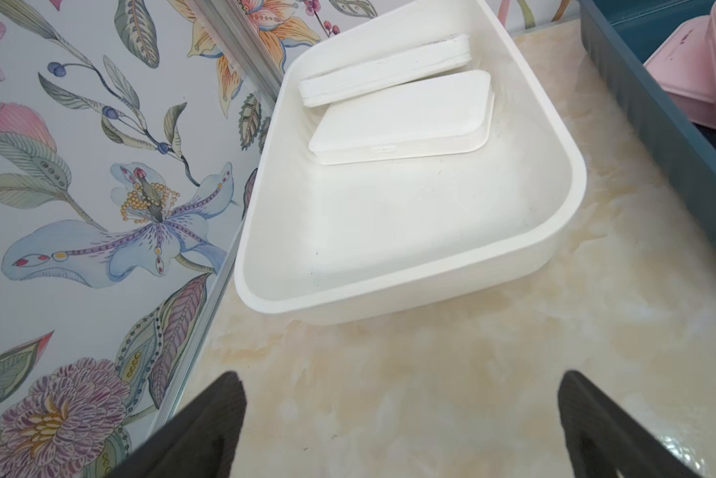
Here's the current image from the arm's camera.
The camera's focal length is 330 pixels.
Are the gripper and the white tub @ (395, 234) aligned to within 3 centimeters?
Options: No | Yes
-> No
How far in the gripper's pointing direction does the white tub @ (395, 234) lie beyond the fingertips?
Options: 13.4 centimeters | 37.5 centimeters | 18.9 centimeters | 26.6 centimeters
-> 18.9 centimeters
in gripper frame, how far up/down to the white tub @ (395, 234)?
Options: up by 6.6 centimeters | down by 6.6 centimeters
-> down by 6.6 centimeters
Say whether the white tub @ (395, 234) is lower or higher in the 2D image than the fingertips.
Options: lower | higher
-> higher
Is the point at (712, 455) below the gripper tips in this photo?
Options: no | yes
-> yes
